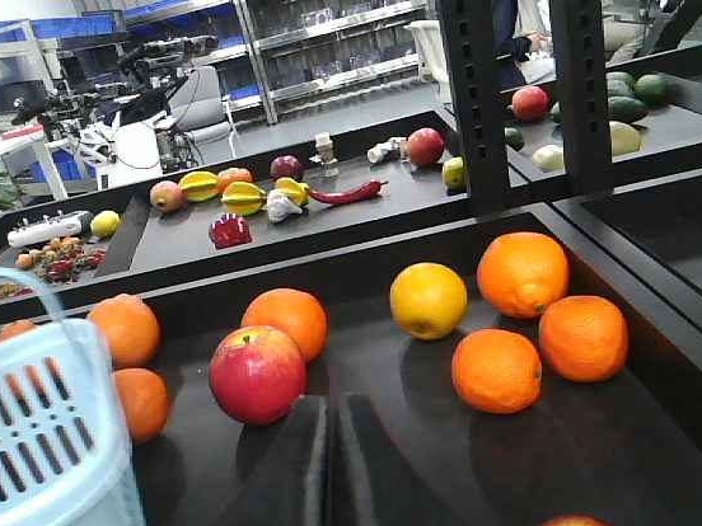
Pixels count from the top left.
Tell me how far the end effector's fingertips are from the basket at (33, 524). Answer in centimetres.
26.9 cm
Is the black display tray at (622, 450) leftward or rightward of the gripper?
right
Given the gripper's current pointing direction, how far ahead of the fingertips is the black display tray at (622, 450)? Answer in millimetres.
299 mm
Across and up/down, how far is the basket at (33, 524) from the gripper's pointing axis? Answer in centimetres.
14.8 cm to the left, 15.9 cm down
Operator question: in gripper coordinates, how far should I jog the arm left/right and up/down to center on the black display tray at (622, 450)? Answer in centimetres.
22.5 cm to the right, 21.9 cm down
